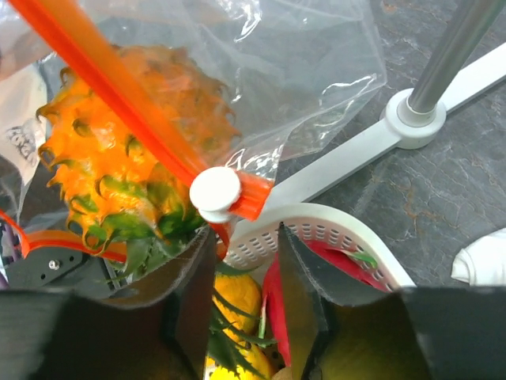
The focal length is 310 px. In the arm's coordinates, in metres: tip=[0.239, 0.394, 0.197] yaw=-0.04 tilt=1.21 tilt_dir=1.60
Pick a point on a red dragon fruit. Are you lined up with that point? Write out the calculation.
Red dragon fruit: at (271, 289)
Where the gripper would land if it went straight down: (247, 234)
Offset right in the picture ≈ -0.002 m
Offset up in the picture ≈ -0.023 m
Picture right, in the arm's axes = (cos(yaw), sin(yaw)) = (cos(-0.04), sin(-0.04)) = (0.999, -0.040)
Picture up, in the arm's axes = (-sin(yaw), cos(yaw)) = (0.040, 0.999)
Move = offset right × picture right + offset up × picture up = -0.002 × (0.999, -0.040) + (-0.023) × (0.040, 0.999) = (-0.003, -0.023) m
New position = tip + move = (0.239, 0.394) + (-0.003, -0.023) = (0.236, 0.371) m
Distance to move = √((-0.003)² + (-0.023)²) = 0.023 m
Lined up (within 0.02 m)? 0.023 ≥ 0.02, so no
